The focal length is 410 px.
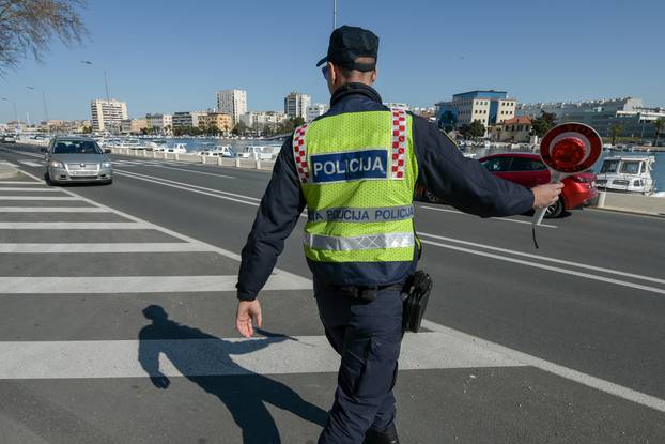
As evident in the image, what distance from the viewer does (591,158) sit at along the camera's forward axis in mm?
2160

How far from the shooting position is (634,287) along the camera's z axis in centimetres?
516

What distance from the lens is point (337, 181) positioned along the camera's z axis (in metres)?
1.72

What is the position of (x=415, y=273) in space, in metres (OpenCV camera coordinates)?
(0.38, 0.24, 1.86)

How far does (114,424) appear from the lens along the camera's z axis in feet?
8.05

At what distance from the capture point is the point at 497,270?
579cm

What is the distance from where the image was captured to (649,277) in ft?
18.4

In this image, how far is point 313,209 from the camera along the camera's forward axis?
1.82m

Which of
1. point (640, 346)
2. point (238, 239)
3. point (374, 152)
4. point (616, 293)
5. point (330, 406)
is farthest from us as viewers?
point (238, 239)

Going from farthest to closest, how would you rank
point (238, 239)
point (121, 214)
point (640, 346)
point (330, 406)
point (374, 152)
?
point (121, 214) > point (238, 239) > point (640, 346) > point (330, 406) > point (374, 152)

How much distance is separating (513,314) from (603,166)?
1799cm

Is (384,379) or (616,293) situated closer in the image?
(384,379)

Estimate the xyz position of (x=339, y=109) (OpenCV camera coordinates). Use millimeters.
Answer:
(30, -482, 1742)

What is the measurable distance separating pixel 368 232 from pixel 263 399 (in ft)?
5.39

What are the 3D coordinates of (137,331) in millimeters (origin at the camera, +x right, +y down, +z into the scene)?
(-1772, 991, 3684)

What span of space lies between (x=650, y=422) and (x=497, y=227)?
6.74 meters

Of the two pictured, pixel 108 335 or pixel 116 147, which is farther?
pixel 116 147

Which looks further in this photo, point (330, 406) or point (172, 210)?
point (172, 210)

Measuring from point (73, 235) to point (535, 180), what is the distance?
1098 centimetres

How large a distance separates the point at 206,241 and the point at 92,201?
591cm

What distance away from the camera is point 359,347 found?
176cm

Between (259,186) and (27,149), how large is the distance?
38.3 metres

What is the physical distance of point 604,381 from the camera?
299cm
